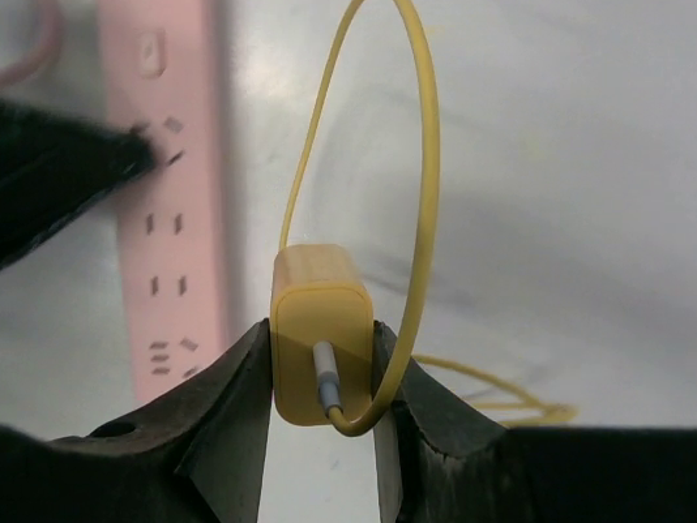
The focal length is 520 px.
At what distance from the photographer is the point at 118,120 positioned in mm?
211

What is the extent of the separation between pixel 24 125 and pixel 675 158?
10.71 inches

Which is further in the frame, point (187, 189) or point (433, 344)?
point (433, 344)

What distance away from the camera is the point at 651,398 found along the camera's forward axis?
0.267 m

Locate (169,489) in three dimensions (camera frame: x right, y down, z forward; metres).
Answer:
(-0.023, 0.030, 0.066)

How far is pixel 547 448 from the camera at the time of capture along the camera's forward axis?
34 mm

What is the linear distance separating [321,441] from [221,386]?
0.192m

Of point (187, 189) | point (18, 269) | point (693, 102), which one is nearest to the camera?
point (187, 189)

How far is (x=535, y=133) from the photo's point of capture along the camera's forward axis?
0.239 metres

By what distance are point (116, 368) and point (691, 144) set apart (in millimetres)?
304

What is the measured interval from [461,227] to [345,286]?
0.428 feet

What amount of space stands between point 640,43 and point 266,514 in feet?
0.993

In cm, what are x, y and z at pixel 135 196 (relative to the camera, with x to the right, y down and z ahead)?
(-9.1, -2.8, 21.7)

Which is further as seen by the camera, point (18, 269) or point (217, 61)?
point (18, 269)

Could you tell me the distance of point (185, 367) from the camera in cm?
23.4

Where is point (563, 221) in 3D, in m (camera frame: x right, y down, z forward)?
(0.103, -0.019, 0.248)

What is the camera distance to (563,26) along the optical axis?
230 mm

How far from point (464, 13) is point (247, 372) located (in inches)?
7.60

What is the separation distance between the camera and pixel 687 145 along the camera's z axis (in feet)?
0.786

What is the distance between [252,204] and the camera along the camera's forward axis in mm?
248

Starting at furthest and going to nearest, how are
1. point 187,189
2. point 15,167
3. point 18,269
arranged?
point 18,269 → point 187,189 → point 15,167

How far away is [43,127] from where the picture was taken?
0.581 feet
